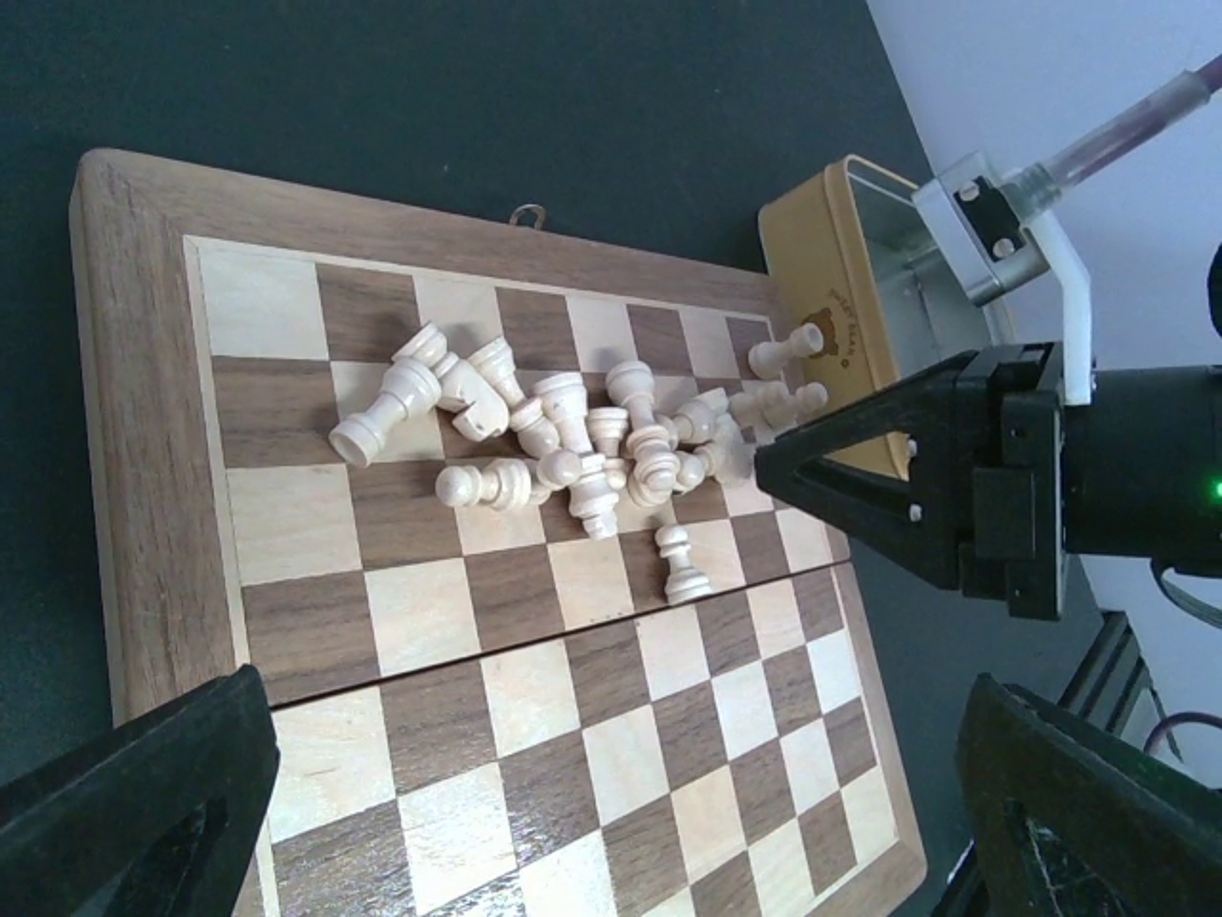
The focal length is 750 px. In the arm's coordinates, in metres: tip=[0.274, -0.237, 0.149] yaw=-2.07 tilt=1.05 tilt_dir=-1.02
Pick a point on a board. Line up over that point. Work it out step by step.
Board: at (363, 581)
Spot straight below the gripper: (301, 744)
Offset right in the picture ≈ 0.009 m
Offset up in the picture ≈ 0.041 m
Picture right, in the arm's axes = (cos(yaw), sin(yaw)) = (cos(-2.07), sin(-2.07)) = (-0.479, -0.878)
Picture up, in the arm's axes = (-sin(yaw), cos(yaw)) = (0.878, -0.479)
Move = offset right × picture right + offset up × picture up = 0.009 × (-0.479, -0.878) + 0.041 × (0.878, -0.479) = (0.032, -0.028) m
New position = tip + move = (0.274, -0.237) + (0.032, -0.028) = (0.306, -0.265) m
Distance to move = √(0.032² + (-0.028)²) = 0.043 m
Lined up to begin with (within 0.02 m)? 0.043 ≥ 0.02, so no
